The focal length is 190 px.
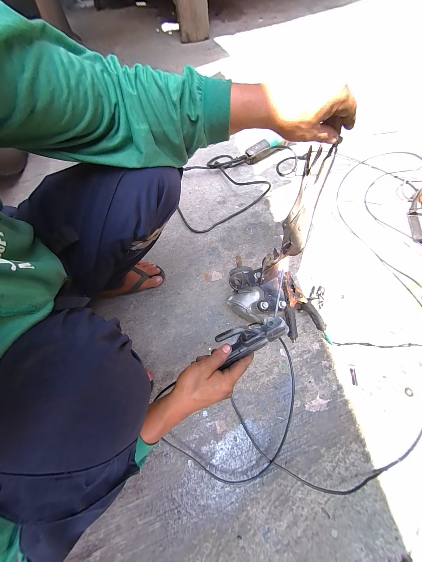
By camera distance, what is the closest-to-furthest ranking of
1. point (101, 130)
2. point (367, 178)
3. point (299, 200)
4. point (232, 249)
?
point (101, 130), point (299, 200), point (232, 249), point (367, 178)

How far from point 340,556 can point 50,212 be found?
828 millimetres

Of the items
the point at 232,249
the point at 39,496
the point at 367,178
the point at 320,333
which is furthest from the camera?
the point at 367,178

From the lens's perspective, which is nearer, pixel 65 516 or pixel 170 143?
pixel 65 516

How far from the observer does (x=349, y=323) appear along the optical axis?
0.549 metres

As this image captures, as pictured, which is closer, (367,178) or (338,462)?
(338,462)

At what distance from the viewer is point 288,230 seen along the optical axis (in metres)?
0.421

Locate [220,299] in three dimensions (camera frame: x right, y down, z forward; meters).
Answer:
(0.030, 0.056, 0.590)

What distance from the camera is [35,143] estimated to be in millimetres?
222

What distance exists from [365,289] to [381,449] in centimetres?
39.4

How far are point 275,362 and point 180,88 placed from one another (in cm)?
57.6

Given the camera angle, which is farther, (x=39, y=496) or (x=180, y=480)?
(x=180, y=480)

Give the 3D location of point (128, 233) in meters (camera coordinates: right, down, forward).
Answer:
(-0.140, -0.080, 0.327)

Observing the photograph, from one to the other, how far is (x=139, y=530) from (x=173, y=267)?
614mm

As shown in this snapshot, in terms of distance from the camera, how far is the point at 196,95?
256 mm

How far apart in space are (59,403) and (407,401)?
69.9 centimetres

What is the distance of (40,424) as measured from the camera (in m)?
0.134

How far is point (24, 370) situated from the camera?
0.150 meters

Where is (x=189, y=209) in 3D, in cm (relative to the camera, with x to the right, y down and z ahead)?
(-8.6, -28.4, 76.4)

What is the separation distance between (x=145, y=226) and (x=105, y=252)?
87mm

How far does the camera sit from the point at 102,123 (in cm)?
24.0

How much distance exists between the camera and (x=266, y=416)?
46.2 centimetres

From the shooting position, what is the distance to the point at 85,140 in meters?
0.243
